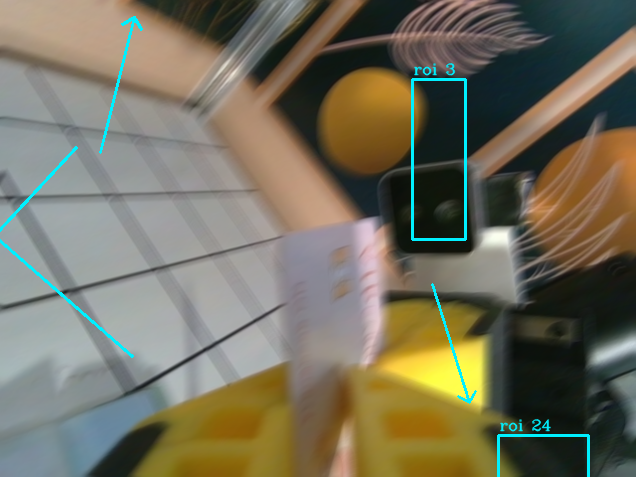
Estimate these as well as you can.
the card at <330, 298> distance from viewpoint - 8.4 cm.
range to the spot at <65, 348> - 29.8 cm.
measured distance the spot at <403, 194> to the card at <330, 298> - 11.5 cm.
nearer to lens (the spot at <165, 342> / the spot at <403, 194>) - The spot at <403, 194>.
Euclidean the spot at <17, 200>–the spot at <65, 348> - 14.7 cm.
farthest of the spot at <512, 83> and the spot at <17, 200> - The spot at <512, 83>.
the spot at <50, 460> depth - 24.6 cm.
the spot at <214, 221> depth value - 55.5 cm.
